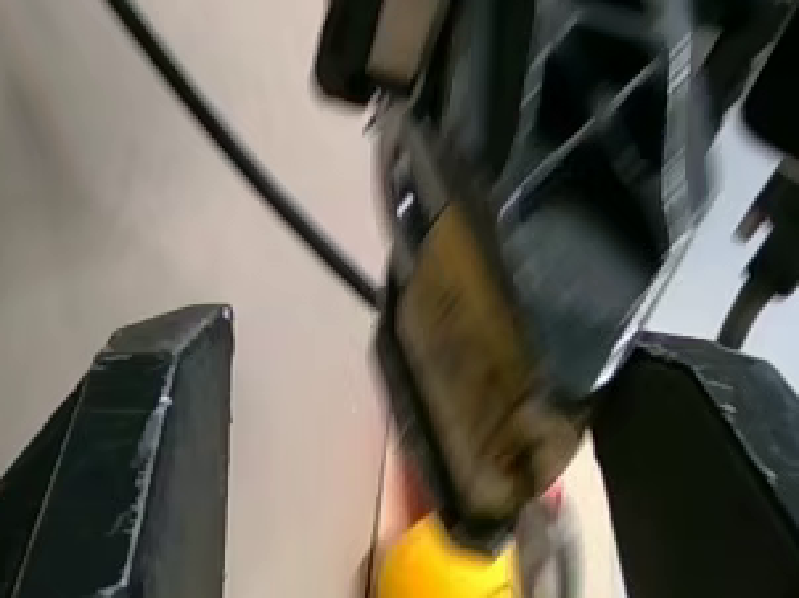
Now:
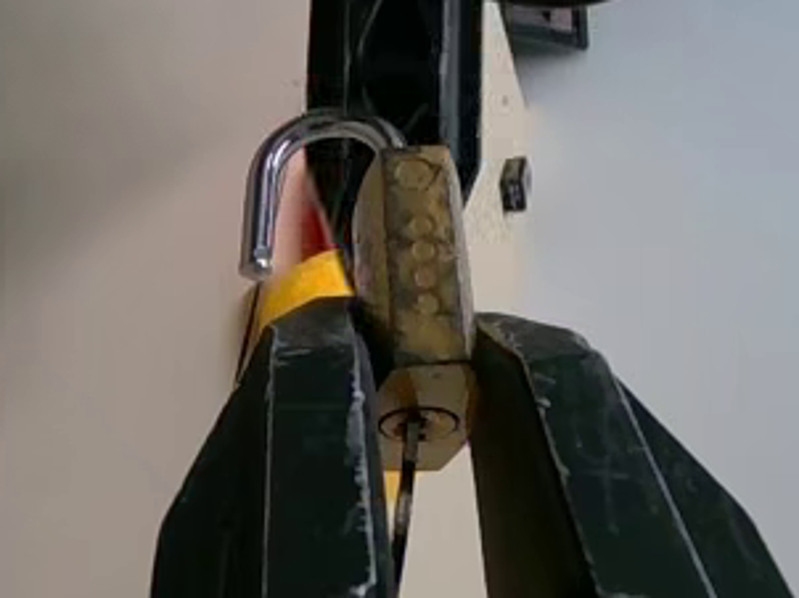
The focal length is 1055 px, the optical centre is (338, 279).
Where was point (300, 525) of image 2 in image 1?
on the gripper
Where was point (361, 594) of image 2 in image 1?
on the gripper
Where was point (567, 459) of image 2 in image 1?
on the gripper
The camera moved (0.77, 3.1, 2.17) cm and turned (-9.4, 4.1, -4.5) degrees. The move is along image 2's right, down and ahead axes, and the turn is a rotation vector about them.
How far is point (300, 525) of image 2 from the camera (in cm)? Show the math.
Match in image 1: it moves with the camera, so can't triangulate
Depth by eye ~ 6.7 cm
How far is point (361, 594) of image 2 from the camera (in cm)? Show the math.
Match in image 1: it moves with the camera, so can't triangulate
Depth by eye ~ 6.4 cm
